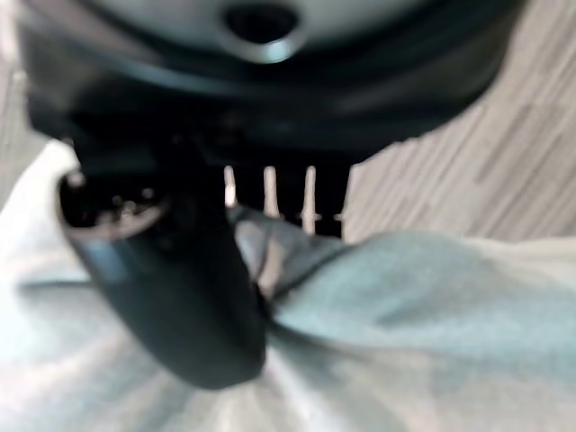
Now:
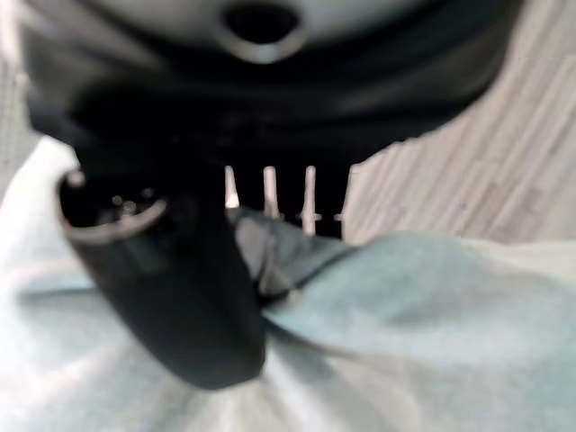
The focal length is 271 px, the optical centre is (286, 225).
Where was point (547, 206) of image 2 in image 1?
[452, 210]
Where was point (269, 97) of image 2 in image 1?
on the gripper
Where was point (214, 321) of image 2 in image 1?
on the gripper
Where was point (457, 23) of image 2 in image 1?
on the gripper
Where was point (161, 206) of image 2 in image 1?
on the gripper
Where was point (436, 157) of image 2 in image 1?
[394, 168]
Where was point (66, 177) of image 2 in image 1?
on the gripper
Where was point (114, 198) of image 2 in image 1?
on the gripper
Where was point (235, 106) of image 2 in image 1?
on the gripper
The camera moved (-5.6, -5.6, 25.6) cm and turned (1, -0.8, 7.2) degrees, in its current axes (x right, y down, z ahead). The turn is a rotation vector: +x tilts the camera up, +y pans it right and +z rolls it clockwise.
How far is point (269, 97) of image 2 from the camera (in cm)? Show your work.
In image 1: it moves with the camera, so can't triangulate
Depth ≈ 5.1 cm
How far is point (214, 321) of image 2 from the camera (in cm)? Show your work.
In image 1: it moves with the camera, so can't triangulate
Depth ≈ 7.2 cm
